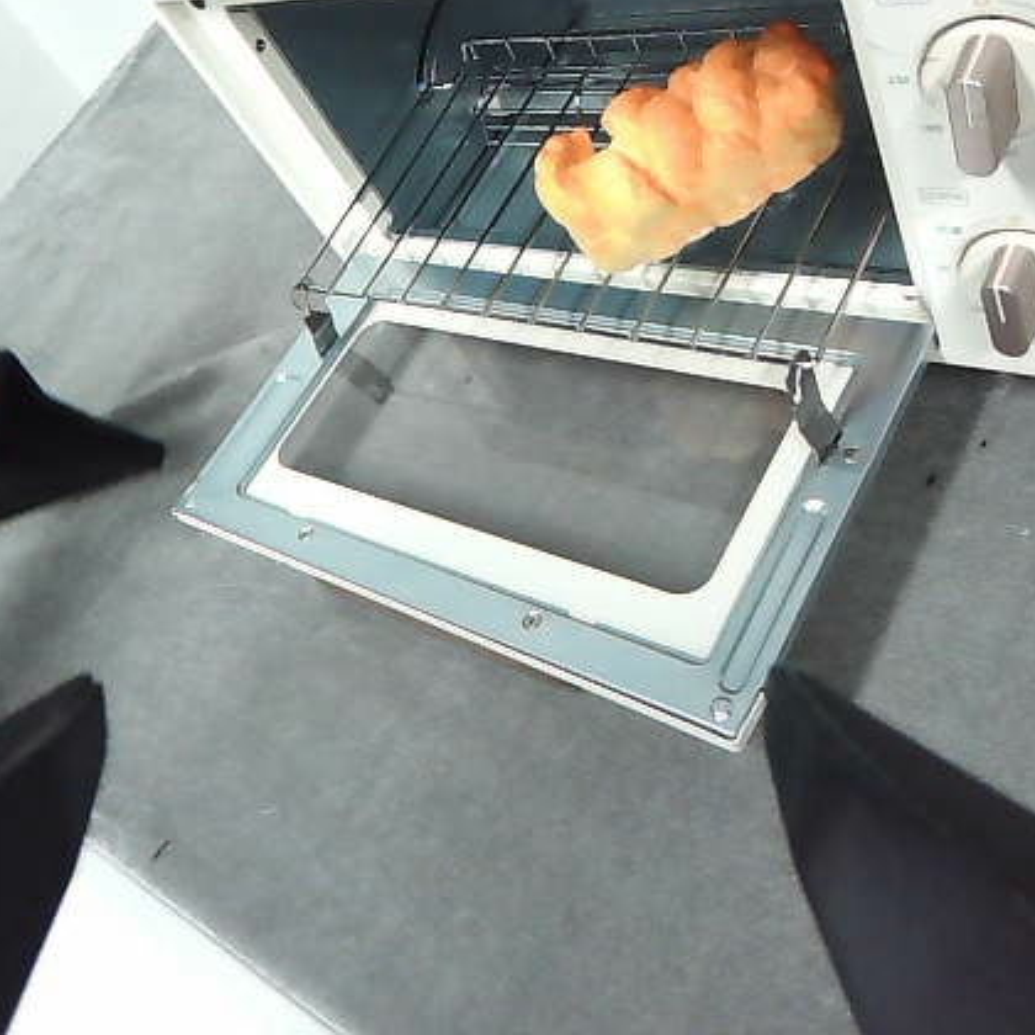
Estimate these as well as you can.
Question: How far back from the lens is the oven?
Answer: 47.0 cm

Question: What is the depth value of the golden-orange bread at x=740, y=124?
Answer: 35.9 cm

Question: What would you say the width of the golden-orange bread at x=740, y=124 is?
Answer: 5.1 cm

